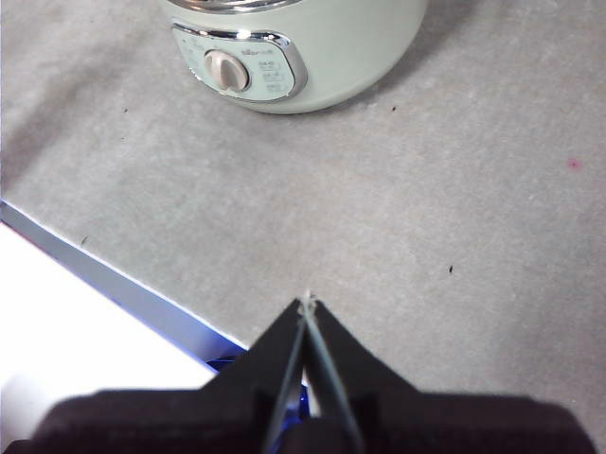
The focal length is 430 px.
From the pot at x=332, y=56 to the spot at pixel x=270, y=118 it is 11.1cm.
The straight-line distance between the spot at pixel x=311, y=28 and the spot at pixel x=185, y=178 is 19.4cm.
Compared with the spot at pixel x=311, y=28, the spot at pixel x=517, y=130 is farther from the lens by 4.9cm.
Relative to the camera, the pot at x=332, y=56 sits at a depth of 34.2cm.
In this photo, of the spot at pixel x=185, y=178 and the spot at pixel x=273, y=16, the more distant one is the spot at pixel x=185, y=178.
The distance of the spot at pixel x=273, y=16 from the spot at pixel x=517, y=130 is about 22.2cm.
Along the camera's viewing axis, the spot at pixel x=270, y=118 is 43.2cm out.
